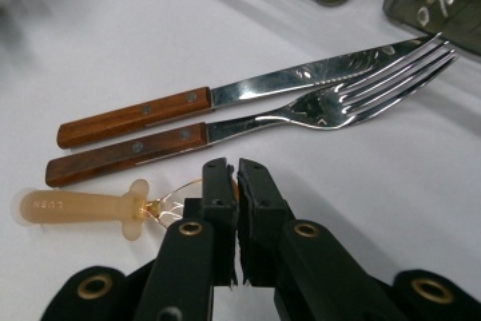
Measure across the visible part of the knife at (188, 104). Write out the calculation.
Physical size ≈ 19.6 cm
Edges: (57, 137), (421, 46)
Size in pixels = √((421 − 57)² + (137 − 46)²) = 375 px
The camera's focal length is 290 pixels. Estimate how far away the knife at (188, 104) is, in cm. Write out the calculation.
Depth = focal length × physical size ÷ size in pixels = 290 × 19.6 ÷ 375 = 15.2 cm
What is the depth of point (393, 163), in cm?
11.5
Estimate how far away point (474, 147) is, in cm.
10.9
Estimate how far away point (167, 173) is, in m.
0.151
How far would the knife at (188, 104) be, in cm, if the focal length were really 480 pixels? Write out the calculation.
Depth = focal length × physical size ÷ size in pixels = 480 × 19.6 ÷ 375 = 25.1 cm
